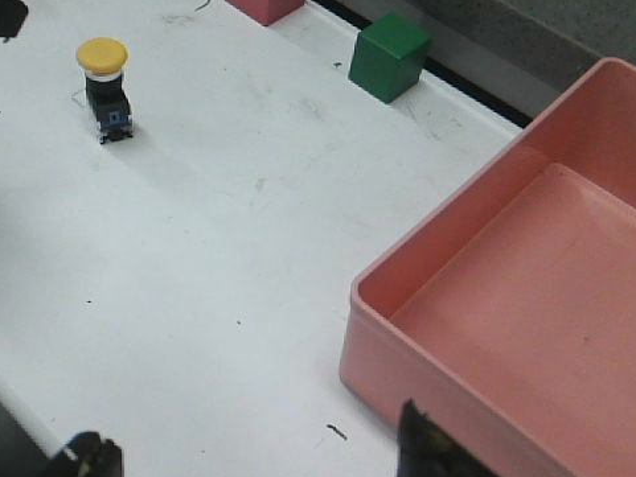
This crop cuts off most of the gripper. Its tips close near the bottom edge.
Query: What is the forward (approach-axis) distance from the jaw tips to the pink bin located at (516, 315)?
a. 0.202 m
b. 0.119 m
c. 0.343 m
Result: c
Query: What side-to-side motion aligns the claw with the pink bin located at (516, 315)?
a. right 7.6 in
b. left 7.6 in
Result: a
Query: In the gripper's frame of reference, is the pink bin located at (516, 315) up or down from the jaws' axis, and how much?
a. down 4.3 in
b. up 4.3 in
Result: a
